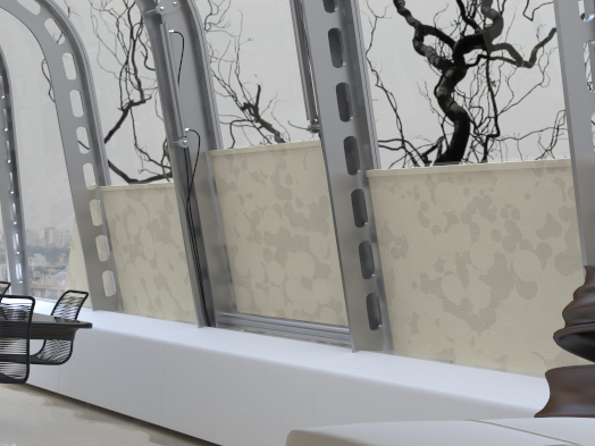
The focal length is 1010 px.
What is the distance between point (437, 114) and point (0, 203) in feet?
17.2

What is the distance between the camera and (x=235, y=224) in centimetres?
671

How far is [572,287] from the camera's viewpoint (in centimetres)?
479

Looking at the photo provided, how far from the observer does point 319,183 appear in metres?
5.98

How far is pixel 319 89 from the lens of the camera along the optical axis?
5.49m

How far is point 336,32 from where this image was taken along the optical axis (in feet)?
18.6

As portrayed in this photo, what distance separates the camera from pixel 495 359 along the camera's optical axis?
17.2ft

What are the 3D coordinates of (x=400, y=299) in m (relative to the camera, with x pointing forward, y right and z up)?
(5.66, 0.56, -0.42)

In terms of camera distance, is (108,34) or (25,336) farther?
(108,34)

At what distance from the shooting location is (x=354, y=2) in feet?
18.3

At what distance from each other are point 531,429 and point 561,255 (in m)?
2.93

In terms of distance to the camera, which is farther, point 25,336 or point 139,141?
point 139,141

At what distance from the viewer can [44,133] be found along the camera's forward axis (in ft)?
28.7

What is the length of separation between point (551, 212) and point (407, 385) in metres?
1.07

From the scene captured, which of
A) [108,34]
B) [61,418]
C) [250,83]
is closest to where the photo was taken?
[250,83]

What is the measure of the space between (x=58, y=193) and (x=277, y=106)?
3263mm

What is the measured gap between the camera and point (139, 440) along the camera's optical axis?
6306 millimetres

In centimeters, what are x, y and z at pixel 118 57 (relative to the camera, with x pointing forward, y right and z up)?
(755, -135, 125)

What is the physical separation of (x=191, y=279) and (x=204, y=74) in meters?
1.38

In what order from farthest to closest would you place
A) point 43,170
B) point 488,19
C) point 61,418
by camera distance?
point 43,170 > point 61,418 > point 488,19

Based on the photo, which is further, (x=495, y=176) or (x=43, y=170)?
(x=43, y=170)

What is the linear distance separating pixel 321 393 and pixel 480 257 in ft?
3.67

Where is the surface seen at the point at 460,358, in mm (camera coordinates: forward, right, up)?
(5410, 852, -714)
